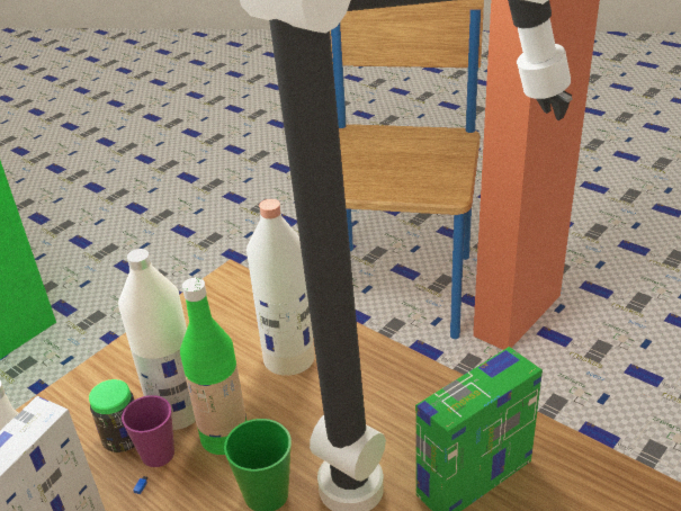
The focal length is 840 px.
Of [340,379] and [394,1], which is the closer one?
[394,1]

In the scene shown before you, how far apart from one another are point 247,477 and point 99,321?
1.592 metres

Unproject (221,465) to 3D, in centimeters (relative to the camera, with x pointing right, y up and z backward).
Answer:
(-17.8, -31.4, -124.2)

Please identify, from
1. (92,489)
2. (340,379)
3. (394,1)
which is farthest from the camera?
(92,489)

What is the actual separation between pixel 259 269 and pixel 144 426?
0.296 m

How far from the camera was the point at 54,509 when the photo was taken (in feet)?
3.532

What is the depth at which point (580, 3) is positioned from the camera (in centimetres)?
193.0

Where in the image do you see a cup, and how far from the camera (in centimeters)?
[155, 440], 120.1 centimeters

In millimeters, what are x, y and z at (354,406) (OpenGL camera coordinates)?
(17, -191, -1056)

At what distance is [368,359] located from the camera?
1.407 m

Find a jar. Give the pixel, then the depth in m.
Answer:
(110, 413), 1.217 m

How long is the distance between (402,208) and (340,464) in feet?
3.790

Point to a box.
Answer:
[475,432]

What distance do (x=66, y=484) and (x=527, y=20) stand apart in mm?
893

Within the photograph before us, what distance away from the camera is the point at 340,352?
99.1cm

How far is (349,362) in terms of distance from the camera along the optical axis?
1.007m

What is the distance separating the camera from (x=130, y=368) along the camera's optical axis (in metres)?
1.419

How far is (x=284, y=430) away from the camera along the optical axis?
1150mm

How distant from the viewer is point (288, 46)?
0.752m
